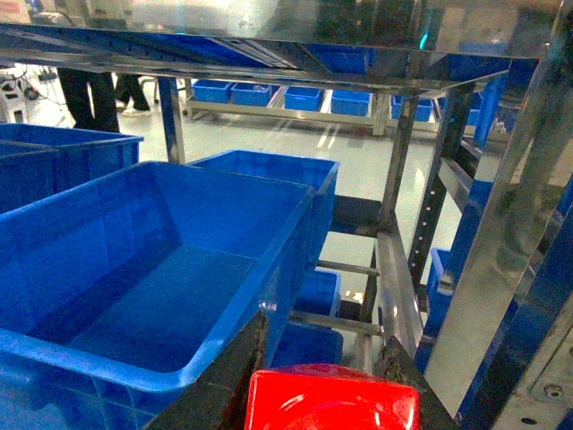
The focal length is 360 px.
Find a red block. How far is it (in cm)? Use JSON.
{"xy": [307, 396], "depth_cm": 6.3}
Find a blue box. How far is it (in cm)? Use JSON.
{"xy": [134, 272], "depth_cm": 60.5}
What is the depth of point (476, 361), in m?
0.275
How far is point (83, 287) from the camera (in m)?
0.543
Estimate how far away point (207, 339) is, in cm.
25.8
